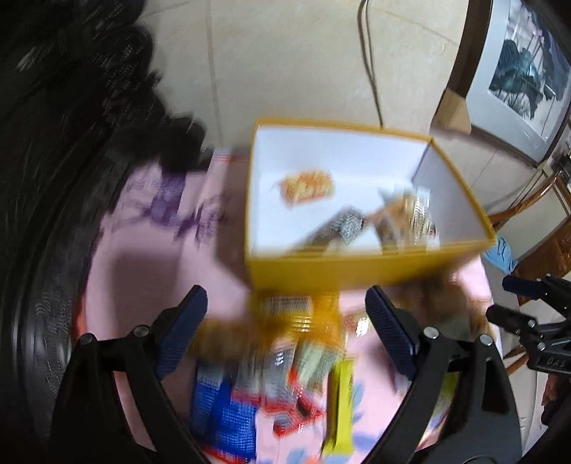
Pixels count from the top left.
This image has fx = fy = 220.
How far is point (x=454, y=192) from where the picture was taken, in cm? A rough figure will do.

28cm.

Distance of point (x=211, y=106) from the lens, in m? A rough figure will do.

0.36m.

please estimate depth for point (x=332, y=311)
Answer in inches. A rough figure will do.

9in.

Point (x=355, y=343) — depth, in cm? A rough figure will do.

24cm.

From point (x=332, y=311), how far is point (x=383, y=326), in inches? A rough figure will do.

6in.

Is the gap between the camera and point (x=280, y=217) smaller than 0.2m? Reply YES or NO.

NO.

